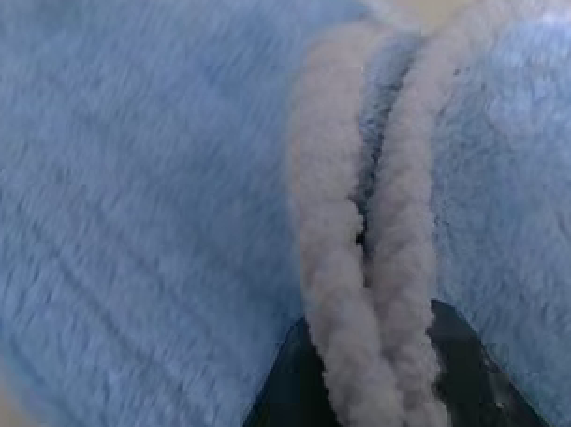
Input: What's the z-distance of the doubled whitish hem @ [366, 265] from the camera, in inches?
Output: 2.9
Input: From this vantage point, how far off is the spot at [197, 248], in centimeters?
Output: 9.9
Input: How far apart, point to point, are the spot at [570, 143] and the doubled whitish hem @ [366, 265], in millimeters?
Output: 45
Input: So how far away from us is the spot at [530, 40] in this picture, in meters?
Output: 0.106
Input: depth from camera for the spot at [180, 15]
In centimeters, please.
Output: 12.3
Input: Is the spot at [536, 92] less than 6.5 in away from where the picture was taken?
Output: yep
